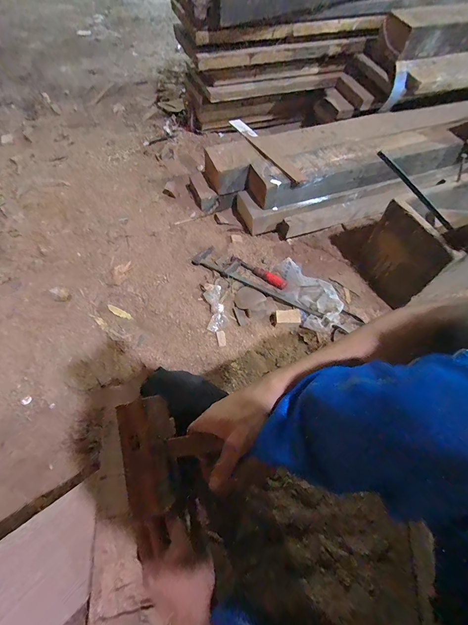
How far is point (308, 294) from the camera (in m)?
0.661
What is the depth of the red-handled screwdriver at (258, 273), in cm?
75.8
